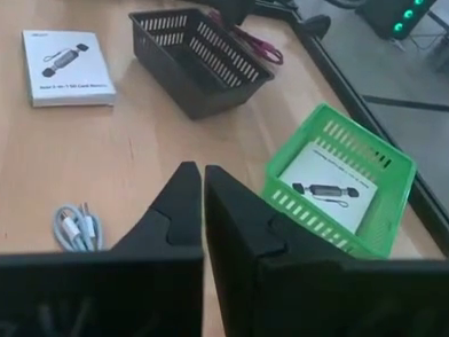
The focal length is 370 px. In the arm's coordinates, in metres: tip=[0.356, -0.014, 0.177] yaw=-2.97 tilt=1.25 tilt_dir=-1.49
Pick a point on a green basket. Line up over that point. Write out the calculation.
Green basket: at (329, 130)
Where the gripper would land: below the image
Error right in the image ≈ 0.208 m
Error up in the image ≈ 0.249 m
Image right, in the arm's axes = (cos(yaw), sin(yaw)) = (cos(-2.97), sin(-2.97)) = (-0.985, -0.171)
Image up, in the arm's axes = (-sin(yaw), cos(yaw)) = (0.171, -0.985)
Move = error right * image right + error up * image up = 0.208 * (-0.985, -0.171) + 0.249 * (0.171, -0.985) = (-0.162, -0.281) m
New position = tip + move = (0.356, -0.014) + (-0.162, -0.281) = (0.194, -0.295) m
Distance to move = sqrt((-0.162)^2 + (-0.281)^2) = 0.324 m
Lined up to begin with (within 0.02 m)? 0.324 >= 0.02, so no
